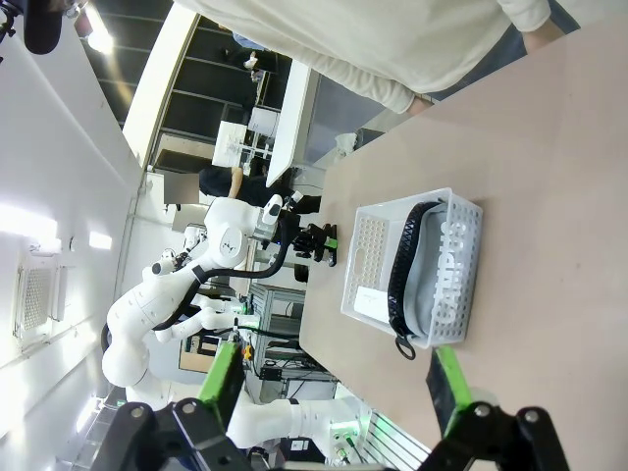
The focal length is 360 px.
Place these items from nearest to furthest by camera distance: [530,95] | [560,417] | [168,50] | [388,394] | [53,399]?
[560,417] → [530,95] → [388,394] → [53,399] → [168,50]

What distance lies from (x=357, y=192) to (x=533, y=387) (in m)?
0.808

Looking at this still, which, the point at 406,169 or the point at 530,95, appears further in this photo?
the point at 406,169

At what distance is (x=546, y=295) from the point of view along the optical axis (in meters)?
0.369

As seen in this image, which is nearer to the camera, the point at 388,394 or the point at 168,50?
the point at 388,394

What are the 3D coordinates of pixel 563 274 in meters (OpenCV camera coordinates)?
(0.299, 0.032, 0.344)

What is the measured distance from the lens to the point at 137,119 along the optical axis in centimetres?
500.7

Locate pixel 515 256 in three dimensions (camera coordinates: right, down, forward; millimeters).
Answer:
(282, 13, 431)

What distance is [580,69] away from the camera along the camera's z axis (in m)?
0.303

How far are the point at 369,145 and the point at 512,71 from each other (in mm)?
607

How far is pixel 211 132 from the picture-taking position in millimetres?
5395

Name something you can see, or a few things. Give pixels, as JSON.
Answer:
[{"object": "basket", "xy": [368, 246]}]

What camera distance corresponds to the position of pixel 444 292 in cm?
47.3

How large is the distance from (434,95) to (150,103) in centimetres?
546.7

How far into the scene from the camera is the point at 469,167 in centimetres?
54.8

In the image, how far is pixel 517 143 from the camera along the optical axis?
0.433 meters

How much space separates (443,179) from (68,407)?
5.220 m

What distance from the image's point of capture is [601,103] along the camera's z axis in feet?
0.922
